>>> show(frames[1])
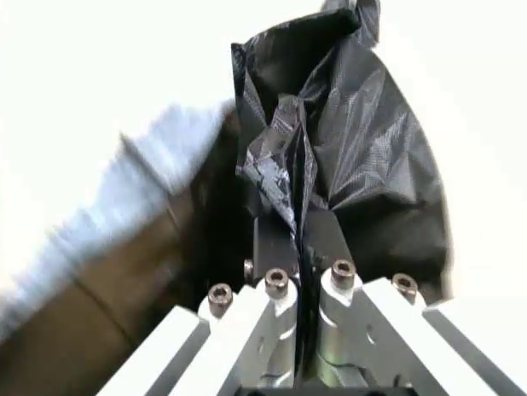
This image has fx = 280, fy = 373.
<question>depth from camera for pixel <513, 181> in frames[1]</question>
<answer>26.5cm</answer>
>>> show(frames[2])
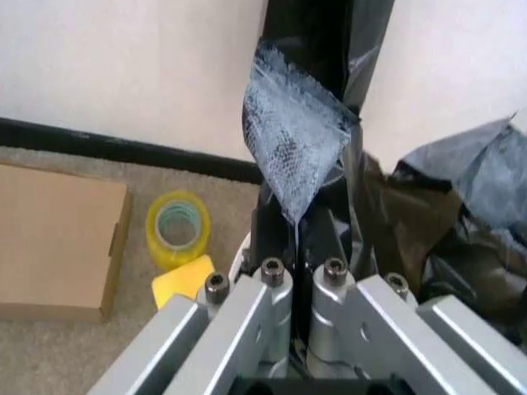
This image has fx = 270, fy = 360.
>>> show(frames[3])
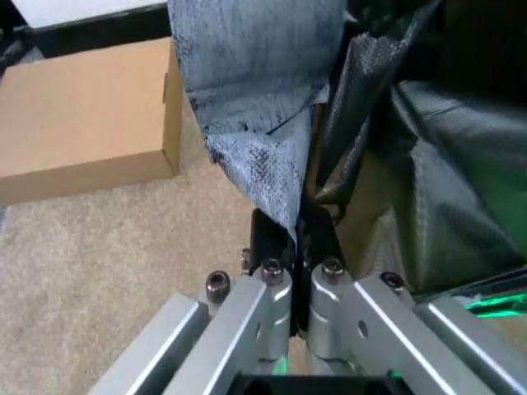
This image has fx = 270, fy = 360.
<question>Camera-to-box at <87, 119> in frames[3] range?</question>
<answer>40.1cm</answer>
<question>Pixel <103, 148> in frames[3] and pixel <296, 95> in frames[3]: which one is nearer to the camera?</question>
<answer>pixel <296, 95> in frames[3]</answer>
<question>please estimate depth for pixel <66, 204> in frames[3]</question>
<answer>41.4cm</answer>
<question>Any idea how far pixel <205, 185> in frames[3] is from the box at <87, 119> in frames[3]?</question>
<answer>19.4cm</answer>
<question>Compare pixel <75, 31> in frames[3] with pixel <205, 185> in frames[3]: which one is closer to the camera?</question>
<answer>pixel <205, 185> in frames[3]</answer>
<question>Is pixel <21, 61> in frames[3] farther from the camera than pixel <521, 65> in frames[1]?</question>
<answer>yep</answer>
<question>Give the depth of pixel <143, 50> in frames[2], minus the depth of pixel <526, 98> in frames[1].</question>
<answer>18.1cm</answer>
